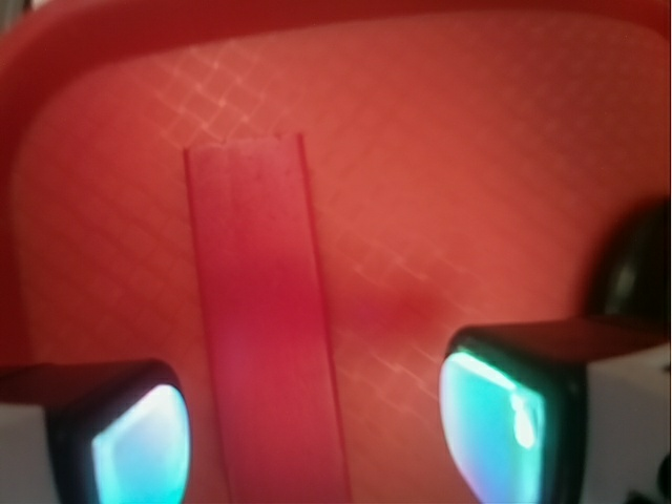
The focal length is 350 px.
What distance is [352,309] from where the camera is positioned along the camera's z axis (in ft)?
0.311

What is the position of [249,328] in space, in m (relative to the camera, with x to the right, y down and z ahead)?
(-0.017, 0.017, 0.085)

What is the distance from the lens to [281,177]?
87mm

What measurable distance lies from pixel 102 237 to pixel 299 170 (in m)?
0.056

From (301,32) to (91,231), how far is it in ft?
0.266

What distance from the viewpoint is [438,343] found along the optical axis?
0.097 m

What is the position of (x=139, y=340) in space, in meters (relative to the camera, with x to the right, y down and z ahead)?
(-0.048, 0.022, 0.091)

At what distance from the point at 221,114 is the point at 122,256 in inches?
1.84

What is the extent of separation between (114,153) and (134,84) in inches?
0.80

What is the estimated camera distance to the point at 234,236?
0.281ft

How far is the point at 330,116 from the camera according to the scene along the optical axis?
0.097m

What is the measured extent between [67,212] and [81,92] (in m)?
0.034

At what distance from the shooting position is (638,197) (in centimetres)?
10.3

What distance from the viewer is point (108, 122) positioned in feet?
0.301

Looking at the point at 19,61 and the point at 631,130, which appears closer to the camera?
the point at 19,61

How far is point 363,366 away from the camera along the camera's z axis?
95 mm

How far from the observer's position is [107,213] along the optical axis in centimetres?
9.1

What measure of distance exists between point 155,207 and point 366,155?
59 millimetres

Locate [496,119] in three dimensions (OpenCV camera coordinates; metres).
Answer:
(0.053, -0.041, 0.101)
